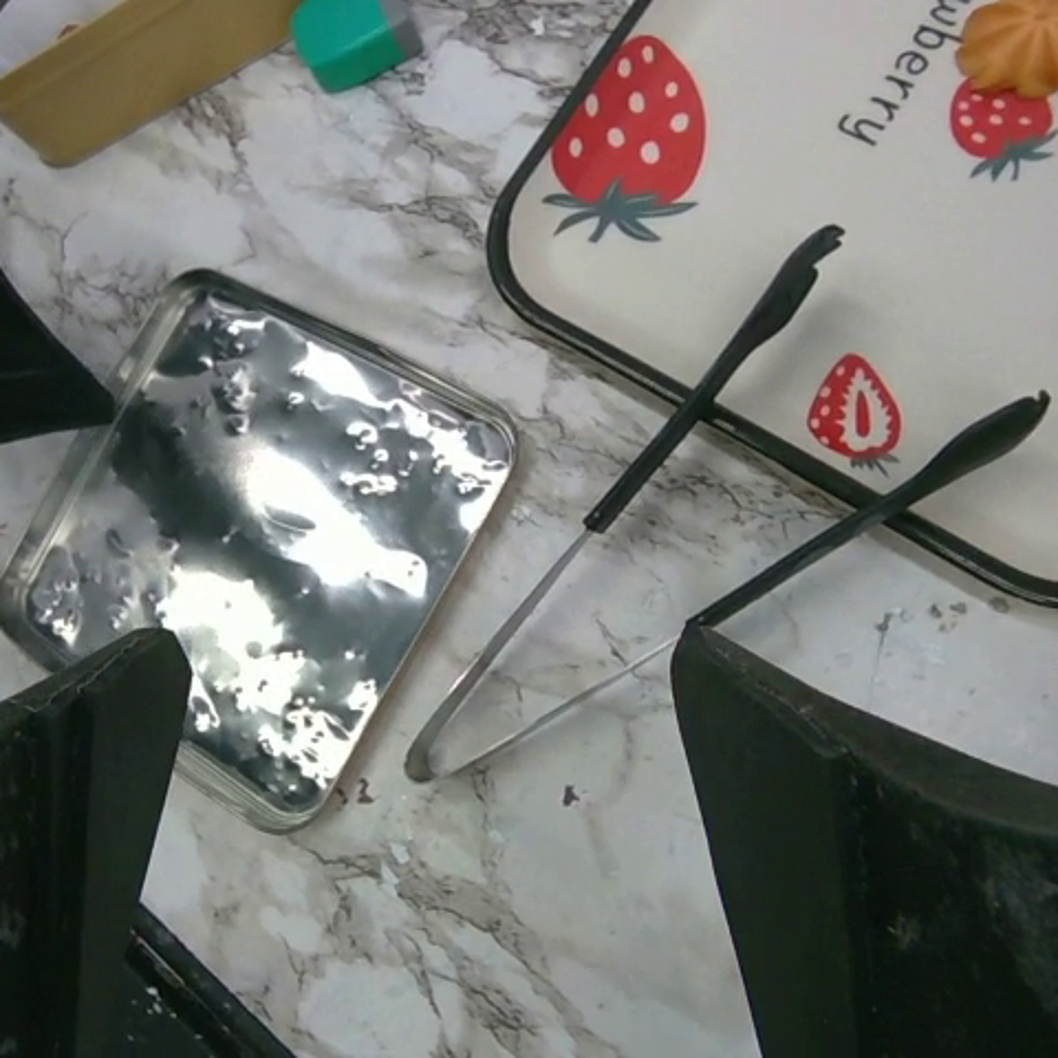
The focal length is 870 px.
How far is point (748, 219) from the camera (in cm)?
32.6
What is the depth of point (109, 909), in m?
0.12
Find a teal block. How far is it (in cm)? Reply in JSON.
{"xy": [355, 34], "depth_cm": 37.1}
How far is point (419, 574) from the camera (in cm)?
33.8
